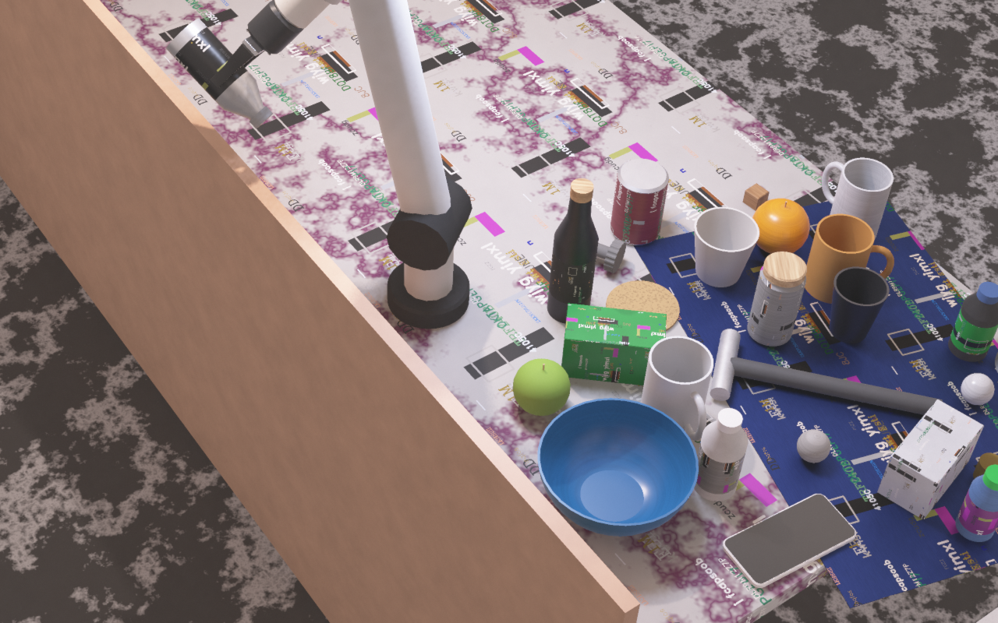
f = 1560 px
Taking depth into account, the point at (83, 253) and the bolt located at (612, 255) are 3.8 feet apart.
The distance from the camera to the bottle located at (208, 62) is 6.5 feet.
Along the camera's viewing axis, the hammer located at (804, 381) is 6.9 feet out.
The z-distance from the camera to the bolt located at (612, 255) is 7.3 feet.
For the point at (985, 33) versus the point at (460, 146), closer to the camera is the point at (460, 146).
